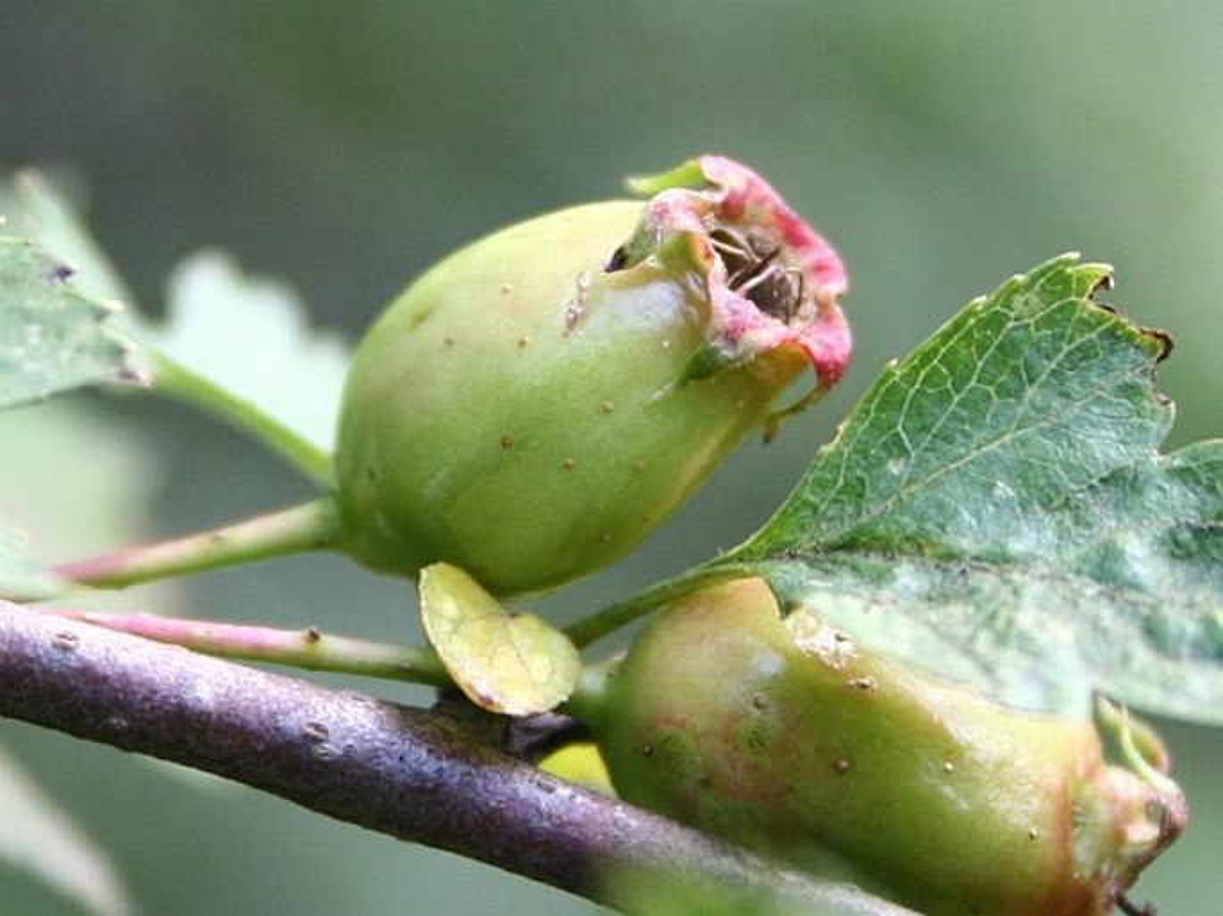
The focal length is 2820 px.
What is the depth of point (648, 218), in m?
0.06
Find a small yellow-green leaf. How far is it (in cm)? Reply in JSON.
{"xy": [495, 645], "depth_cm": 6.1}
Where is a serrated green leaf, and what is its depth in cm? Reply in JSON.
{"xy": [1020, 513], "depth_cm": 5.9}
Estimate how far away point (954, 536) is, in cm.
6.0
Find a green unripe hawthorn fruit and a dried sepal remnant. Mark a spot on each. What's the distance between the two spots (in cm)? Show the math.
Green unripe hawthorn fruit: at (582, 379), depth ~ 6.1 cm
Dried sepal remnant: at (747, 268), depth ~ 6.4 cm
Offset across the image ~ 0.4 cm
Depth offset = 6.4 - 6.1 = 0.3 cm
Straight-line distance = sqrt(offset across the image**2 + depth offset**2) = sqrt(0.4**2 + 0.3**2) = 0.5 cm
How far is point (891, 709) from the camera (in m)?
0.06
